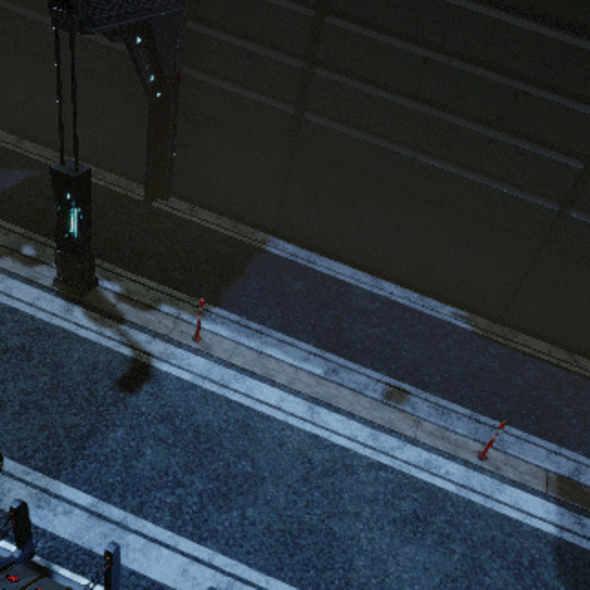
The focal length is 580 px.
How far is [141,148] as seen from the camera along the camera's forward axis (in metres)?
15.4

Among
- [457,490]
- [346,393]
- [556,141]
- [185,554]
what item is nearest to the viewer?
[185,554]

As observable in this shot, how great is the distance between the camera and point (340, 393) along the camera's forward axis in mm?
10838

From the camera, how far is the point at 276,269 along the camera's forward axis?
13.9m

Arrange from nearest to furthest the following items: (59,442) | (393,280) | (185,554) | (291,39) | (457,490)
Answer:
(185,554) → (59,442) → (457,490) → (291,39) → (393,280)

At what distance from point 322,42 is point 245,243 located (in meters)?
4.62

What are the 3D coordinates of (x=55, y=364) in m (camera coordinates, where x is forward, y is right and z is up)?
(9.94, -4.05, -1.23)

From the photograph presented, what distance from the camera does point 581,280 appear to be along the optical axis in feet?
42.9

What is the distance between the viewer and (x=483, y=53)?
1160cm

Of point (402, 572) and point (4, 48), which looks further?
point (4, 48)

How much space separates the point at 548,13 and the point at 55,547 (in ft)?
39.0

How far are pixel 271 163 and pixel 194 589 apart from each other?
9.92 m

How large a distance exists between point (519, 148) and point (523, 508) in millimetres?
7040

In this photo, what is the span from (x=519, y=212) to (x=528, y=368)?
3395mm

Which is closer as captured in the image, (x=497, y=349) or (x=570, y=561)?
(x=570, y=561)

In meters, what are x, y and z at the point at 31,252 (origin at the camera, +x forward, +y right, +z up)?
(12.37, -5.39, 0.78)

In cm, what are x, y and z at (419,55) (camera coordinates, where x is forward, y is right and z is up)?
(1200, 242, 452)

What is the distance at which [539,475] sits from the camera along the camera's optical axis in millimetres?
10180

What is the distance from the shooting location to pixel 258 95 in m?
13.5

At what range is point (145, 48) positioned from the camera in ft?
41.0

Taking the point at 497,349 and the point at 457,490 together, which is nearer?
the point at 457,490

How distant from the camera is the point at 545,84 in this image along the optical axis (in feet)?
37.8

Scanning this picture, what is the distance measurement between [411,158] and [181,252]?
5462mm
